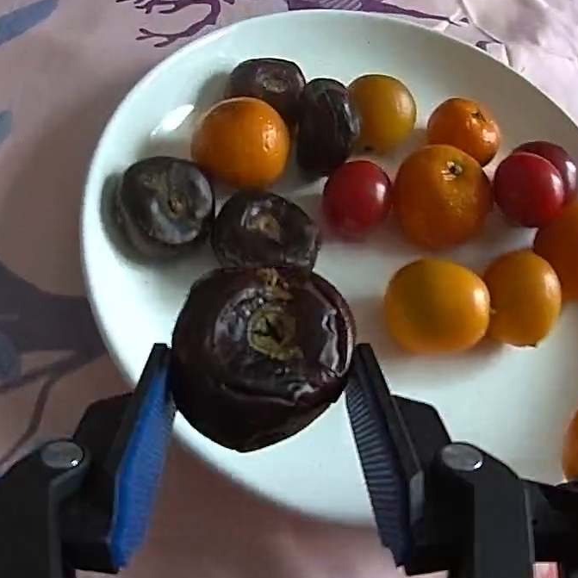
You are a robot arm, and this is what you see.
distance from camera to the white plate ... 19.2 cm
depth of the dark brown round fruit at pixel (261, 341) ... 11.1 cm
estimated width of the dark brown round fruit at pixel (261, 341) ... 3.9 cm
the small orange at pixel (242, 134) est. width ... 3.9 cm
